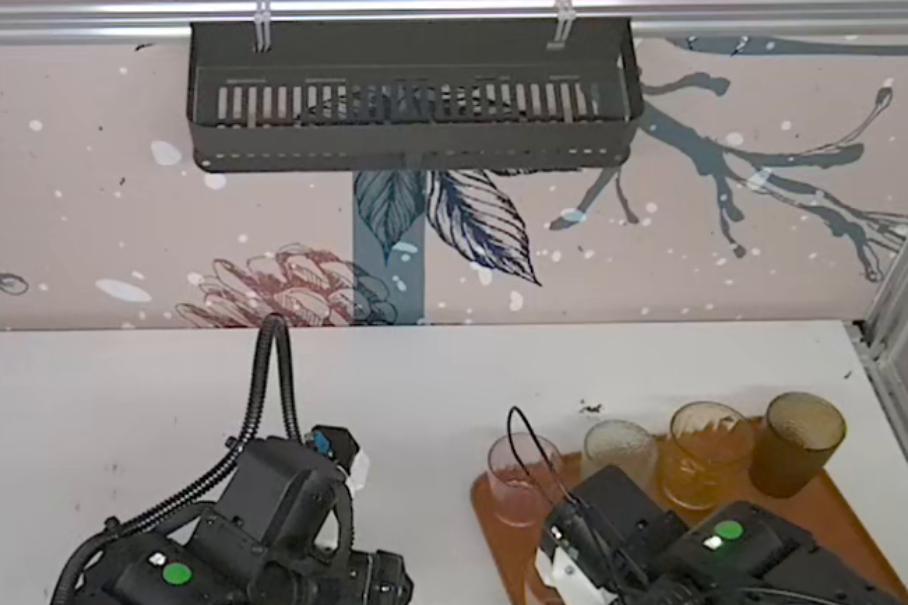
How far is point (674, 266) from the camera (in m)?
1.209
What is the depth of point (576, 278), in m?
1.214
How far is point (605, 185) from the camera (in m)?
1.124
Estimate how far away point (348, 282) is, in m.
1.220
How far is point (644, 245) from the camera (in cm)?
118.4
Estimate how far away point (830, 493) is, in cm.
106.4
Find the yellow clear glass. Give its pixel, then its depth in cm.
(700, 433), 105.9 cm
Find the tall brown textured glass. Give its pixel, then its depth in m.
(802, 431), 1.060 m
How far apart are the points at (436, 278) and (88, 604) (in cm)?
76.8
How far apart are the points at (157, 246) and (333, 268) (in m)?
0.207
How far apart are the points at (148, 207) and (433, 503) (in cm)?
45.5
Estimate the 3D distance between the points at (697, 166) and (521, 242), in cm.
20.6
